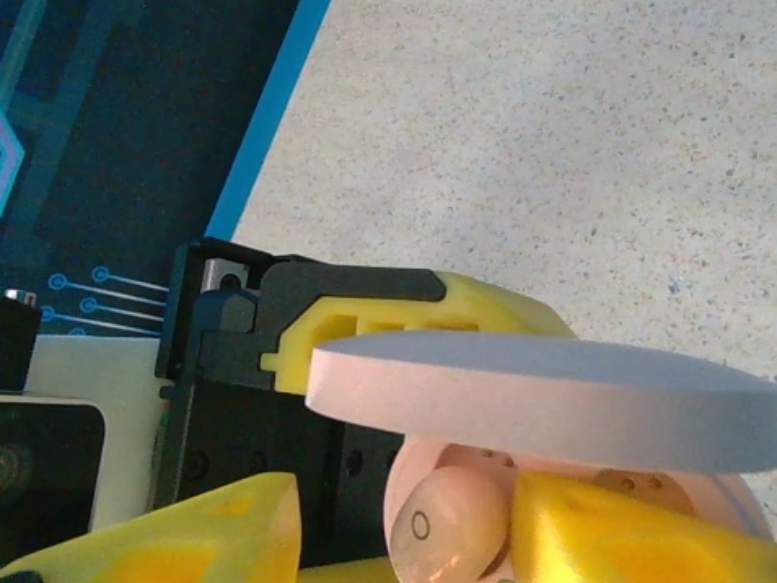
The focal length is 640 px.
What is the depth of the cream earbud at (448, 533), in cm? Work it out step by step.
Real size: about 1.6 cm
Edge pixels: (406, 502), (490, 564)
Apparent size = sqrt((490 - 406)^2 + (564 - 502)^2) = 104 px
Distance = focal length * real size / apparent size = 640 * 1.6 / 104 = 9.8 cm
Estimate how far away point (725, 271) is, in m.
0.350
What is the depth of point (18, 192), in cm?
61.7
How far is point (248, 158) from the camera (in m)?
0.712
